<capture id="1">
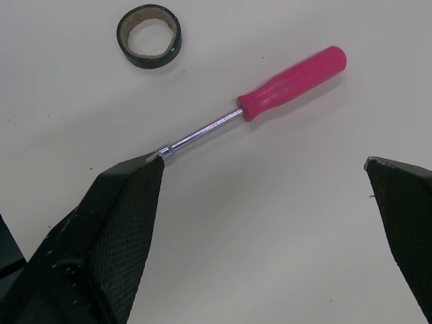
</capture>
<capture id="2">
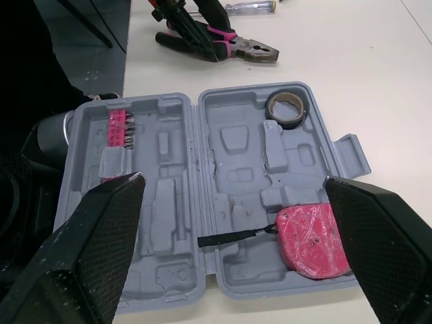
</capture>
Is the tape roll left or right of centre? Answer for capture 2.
right

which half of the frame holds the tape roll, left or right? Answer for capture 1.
left

